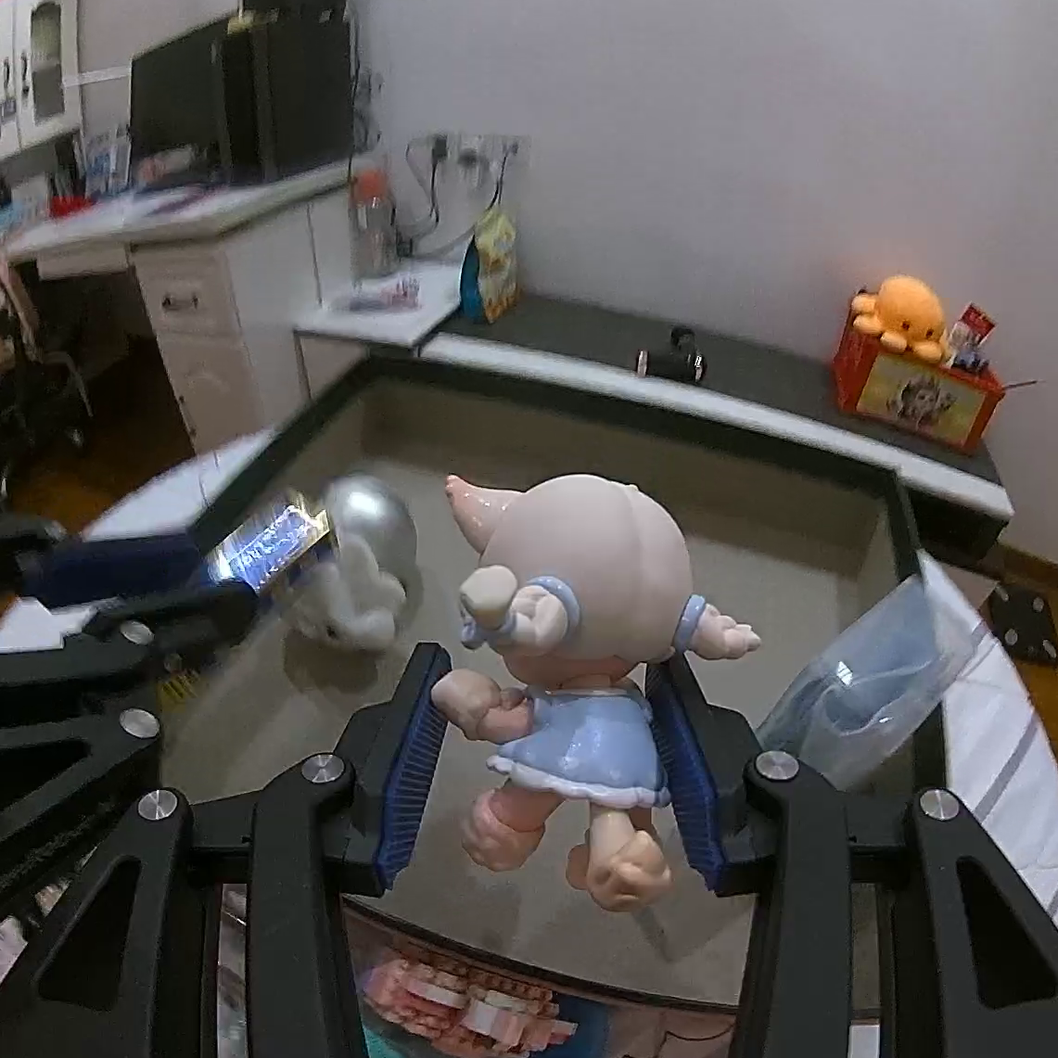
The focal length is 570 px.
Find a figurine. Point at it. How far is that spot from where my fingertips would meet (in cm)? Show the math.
Where the fingertips would meet: at (549, 676), depth ~ 12.9 cm
Figurine: at (348, 600), depth ~ 19.3 cm
Forward = object depth - fingertip depth = 19.3 - 12.9 = 6.4 cm
Right of the fingertips ~ -7.0 cm
Down from the fingertips ~ -0.8 cm
Total distance = sqrt(forward**2 + right**2 + down**2) = sqrt(6.4**2 + (-7.0)**2 + (-0.8)**2) = 9.5 cm
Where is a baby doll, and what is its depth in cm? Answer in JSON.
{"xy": [579, 587], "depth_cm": 8.4}
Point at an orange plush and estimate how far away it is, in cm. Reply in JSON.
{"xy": [904, 311], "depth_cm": 81.7}
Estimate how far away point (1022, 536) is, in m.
1.157
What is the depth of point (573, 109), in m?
0.942
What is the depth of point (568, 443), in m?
0.283
